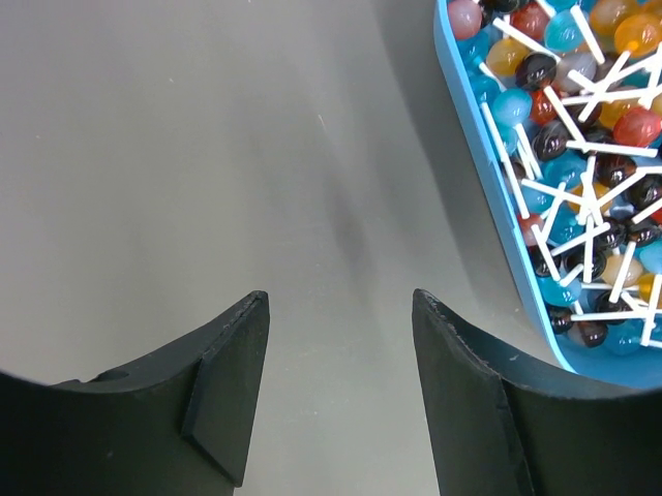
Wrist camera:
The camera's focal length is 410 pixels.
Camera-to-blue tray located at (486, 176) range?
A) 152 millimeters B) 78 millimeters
A
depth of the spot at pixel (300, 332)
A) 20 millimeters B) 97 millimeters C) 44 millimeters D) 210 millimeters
D
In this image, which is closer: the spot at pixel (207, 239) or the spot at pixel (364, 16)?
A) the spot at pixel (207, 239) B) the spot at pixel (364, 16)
B
